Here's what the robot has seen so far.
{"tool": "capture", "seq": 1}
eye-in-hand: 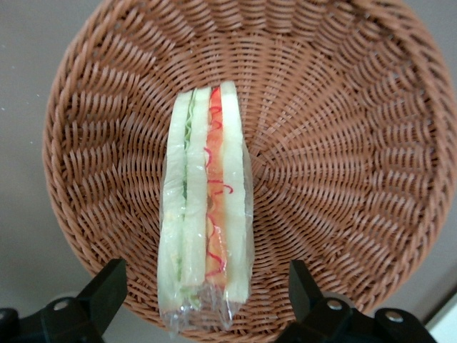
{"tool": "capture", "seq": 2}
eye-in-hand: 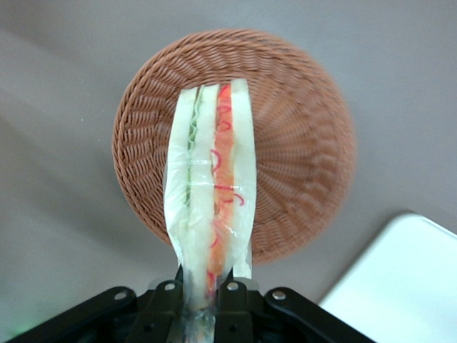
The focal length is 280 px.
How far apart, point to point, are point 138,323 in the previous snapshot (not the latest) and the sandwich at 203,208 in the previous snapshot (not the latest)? About 8.7 in.
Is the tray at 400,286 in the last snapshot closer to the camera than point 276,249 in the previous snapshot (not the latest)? Nope.
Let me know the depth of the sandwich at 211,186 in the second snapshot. About 5.5 in.
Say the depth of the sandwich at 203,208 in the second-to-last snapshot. About 6.0 in.
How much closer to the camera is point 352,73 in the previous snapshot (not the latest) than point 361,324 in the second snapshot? 9.5 in.
